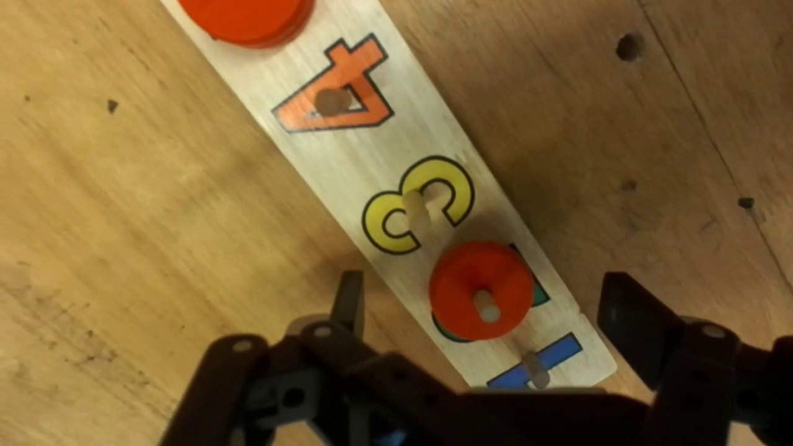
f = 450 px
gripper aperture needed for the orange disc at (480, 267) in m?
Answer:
~0.037 m
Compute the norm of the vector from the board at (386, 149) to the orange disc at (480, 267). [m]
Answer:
~0.053 m
